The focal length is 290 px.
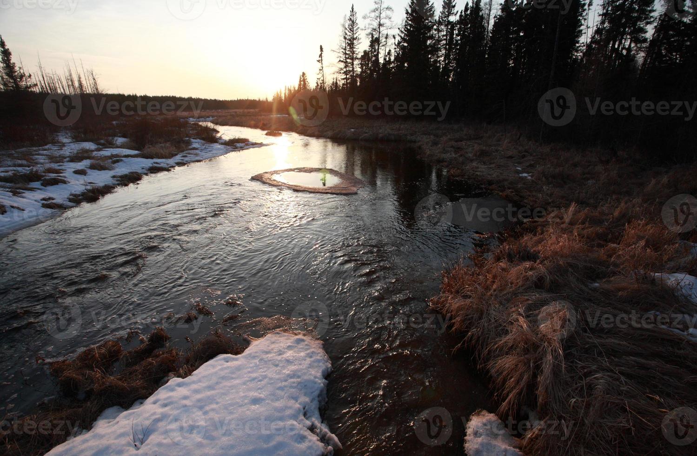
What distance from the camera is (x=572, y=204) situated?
344 inches

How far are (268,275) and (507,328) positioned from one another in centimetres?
508

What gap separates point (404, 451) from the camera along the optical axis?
335 cm

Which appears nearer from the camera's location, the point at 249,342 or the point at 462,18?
the point at 249,342

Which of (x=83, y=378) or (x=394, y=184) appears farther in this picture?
(x=394, y=184)

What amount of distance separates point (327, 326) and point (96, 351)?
357cm

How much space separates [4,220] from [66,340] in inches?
312

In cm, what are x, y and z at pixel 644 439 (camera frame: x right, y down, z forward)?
(280, 200, 271)

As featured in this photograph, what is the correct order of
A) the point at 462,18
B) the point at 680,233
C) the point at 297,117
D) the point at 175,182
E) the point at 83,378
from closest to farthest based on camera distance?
the point at 83,378 < the point at 680,233 < the point at 175,182 < the point at 462,18 < the point at 297,117

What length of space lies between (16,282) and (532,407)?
10017 mm

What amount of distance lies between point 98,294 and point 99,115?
37.3 metres

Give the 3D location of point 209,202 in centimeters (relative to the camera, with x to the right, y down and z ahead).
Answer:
(-571, -104, 1180)

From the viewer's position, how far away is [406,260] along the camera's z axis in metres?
7.56

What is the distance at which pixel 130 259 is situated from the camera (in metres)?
7.32

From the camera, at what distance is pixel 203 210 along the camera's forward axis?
10.9m

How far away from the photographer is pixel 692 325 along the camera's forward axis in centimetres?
381

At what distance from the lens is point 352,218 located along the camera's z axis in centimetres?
1050

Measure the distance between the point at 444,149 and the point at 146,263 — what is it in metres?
21.1

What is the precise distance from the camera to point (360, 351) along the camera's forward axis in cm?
480

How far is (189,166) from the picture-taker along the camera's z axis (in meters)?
19.0

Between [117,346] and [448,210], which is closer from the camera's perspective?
[117,346]

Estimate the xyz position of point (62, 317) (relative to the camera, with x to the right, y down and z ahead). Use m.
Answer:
(-5.32, 1.65, 5.33)

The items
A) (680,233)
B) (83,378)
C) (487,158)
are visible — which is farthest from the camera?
(487,158)
